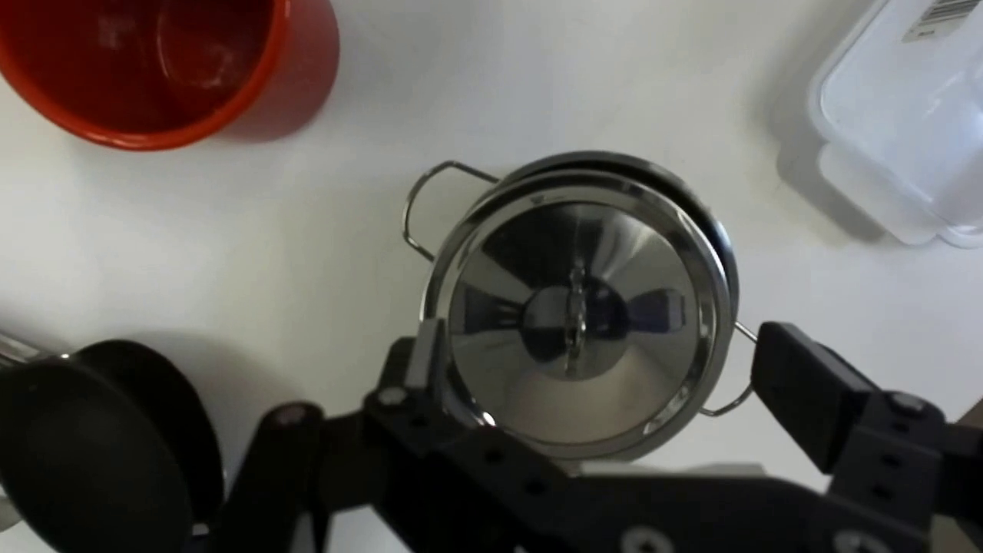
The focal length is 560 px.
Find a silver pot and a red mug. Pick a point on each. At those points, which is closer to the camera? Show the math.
Silver pot: pixel (581, 293), depth ≈ 17.3 cm
Red mug: pixel (141, 71), depth ≈ 22.9 cm
Compare the depths: 17.3 < 22.9
Answer: silver pot
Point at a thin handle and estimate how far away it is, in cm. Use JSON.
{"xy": [458, 166], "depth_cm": 24.6}
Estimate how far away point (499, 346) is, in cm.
17.8
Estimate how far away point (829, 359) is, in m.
0.136
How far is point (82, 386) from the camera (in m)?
0.239
